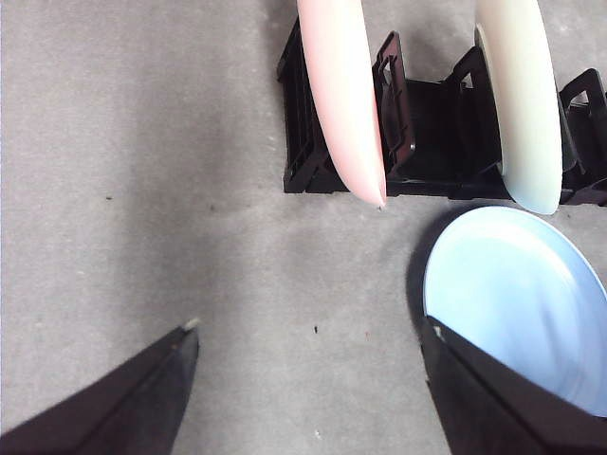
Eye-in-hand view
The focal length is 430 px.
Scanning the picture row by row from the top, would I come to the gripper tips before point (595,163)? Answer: no
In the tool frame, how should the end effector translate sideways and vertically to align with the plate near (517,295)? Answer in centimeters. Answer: right 19 cm; down 12 cm
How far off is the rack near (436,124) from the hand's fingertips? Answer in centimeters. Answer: roughly 34 cm
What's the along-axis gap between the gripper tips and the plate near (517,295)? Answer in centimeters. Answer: roughly 24 cm
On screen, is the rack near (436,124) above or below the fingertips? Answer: above
